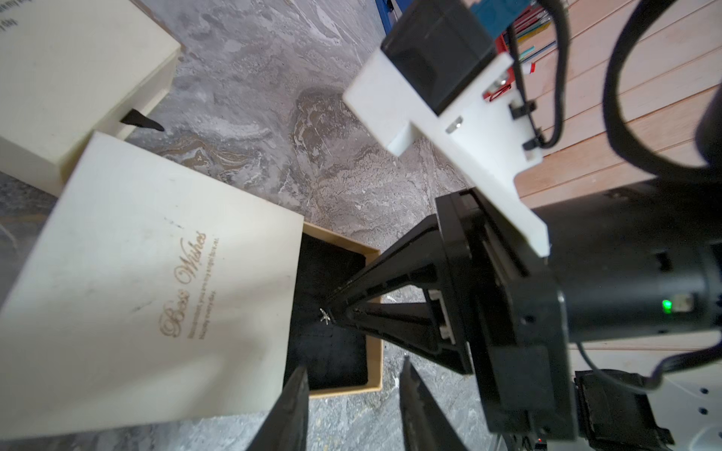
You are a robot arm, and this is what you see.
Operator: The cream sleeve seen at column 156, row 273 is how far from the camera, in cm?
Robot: 9.4 cm
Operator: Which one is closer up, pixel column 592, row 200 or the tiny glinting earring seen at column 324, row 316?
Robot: Pixel column 592, row 200
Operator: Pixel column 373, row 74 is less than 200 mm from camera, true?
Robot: Yes
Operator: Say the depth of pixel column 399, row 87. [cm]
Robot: 7.9 cm
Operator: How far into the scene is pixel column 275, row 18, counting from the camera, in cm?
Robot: 22.2 cm
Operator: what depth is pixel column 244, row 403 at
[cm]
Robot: 10.3 cm
